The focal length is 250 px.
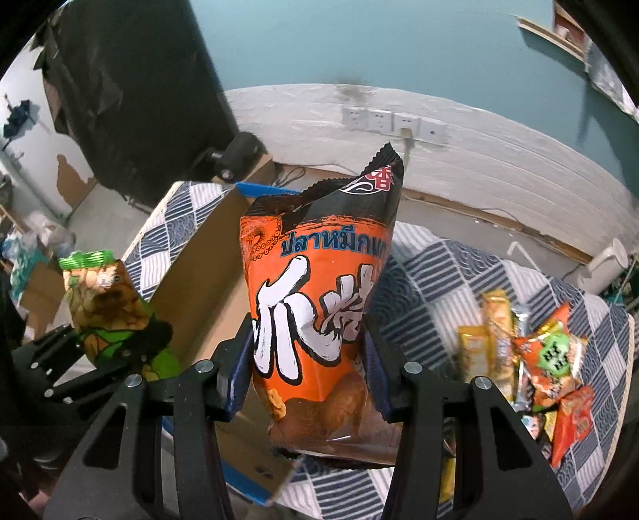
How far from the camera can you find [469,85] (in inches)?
16.90

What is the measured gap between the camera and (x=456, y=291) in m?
0.29

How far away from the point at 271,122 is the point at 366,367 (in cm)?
99.8

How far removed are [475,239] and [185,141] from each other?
113.4cm

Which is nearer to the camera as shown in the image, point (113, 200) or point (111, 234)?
point (111, 234)

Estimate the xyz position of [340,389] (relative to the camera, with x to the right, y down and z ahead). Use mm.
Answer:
(12, 50, 84)

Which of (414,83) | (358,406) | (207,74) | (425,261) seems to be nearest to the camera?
(358,406)

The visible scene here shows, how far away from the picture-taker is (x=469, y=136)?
1.830 feet

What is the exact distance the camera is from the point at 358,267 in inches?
3.72

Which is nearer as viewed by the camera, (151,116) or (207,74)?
(151,116)

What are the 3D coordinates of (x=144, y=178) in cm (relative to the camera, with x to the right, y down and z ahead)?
(-58.9, -28.9, 70.6)

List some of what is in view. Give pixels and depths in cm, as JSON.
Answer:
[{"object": "orange squid-snack bag", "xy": [320, 304], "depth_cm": 8.7}]

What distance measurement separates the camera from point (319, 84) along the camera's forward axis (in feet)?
2.15

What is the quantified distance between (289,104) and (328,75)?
0.20 meters

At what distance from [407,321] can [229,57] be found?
39.08 inches

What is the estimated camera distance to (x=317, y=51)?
0.55 meters

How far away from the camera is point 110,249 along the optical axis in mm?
1119

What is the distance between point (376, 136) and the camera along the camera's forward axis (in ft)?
2.42
